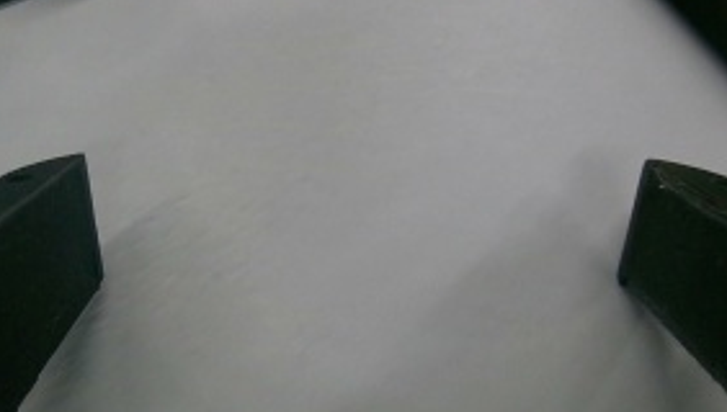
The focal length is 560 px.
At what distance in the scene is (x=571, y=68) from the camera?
0.398 ft

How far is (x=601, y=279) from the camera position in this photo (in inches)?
4.07

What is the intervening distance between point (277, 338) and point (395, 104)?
0.053 metres

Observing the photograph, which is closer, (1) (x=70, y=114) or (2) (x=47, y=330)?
(2) (x=47, y=330)

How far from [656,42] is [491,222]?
0.193ft

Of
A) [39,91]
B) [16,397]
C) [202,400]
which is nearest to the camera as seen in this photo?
[16,397]

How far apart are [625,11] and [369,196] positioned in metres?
0.074

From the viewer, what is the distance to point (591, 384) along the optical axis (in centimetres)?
9.6

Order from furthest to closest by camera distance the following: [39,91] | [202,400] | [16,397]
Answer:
1. [39,91]
2. [202,400]
3. [16,397]

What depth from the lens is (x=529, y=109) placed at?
11.7 cm

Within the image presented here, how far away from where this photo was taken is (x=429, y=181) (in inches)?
4.30

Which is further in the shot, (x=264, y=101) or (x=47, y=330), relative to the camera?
(x=264, y=101)

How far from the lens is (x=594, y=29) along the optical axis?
126 mm

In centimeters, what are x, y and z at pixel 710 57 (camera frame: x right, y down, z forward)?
(7.4, -3.2, 12.4)

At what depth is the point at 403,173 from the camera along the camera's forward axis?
0.360 feet

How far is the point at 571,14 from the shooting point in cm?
12.7

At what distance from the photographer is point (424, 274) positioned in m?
0.102

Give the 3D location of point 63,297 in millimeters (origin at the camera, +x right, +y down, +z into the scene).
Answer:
(-42, 13, 76)

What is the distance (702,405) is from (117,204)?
0.354 ft

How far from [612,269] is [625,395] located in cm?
2.2

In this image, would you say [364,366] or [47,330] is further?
[364,366]

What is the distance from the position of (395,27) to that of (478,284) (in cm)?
5.9

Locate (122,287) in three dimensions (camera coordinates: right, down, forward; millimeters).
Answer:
(-43, 15, 98)
